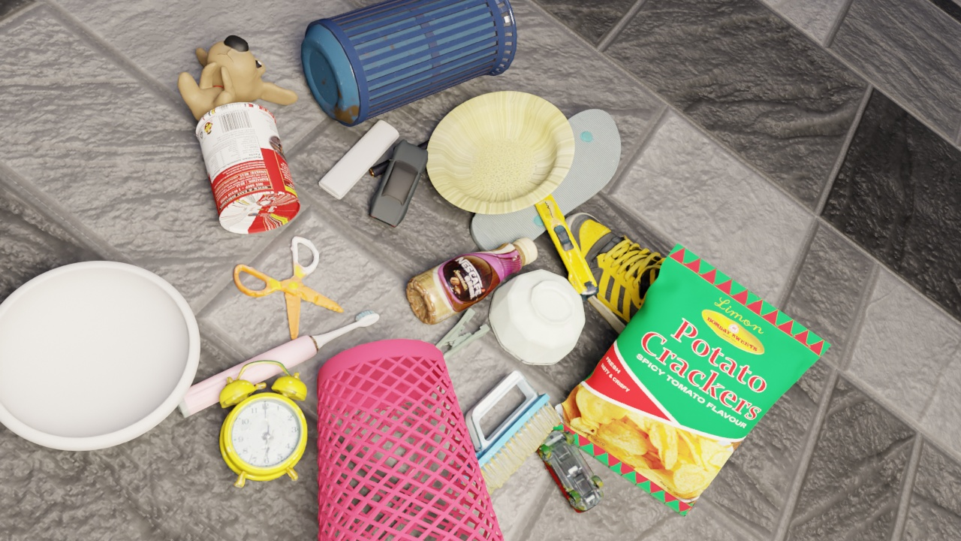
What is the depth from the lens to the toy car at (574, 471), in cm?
75.2
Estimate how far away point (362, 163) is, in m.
0.850
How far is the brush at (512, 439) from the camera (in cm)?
73.3
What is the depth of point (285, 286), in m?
0.756
